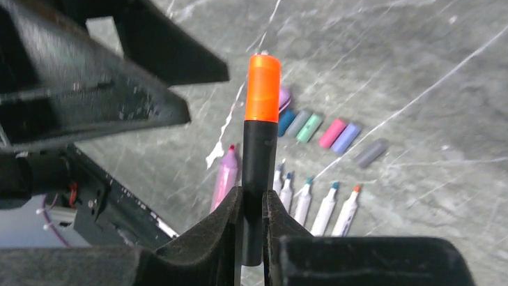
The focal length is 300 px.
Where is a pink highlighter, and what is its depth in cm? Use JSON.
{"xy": [336, 128], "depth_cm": 29.4}
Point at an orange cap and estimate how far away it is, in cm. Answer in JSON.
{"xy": [265, 64], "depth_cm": 15.0}
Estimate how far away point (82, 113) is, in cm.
14.1
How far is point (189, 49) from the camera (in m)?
0.212
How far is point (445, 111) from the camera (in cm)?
26.2
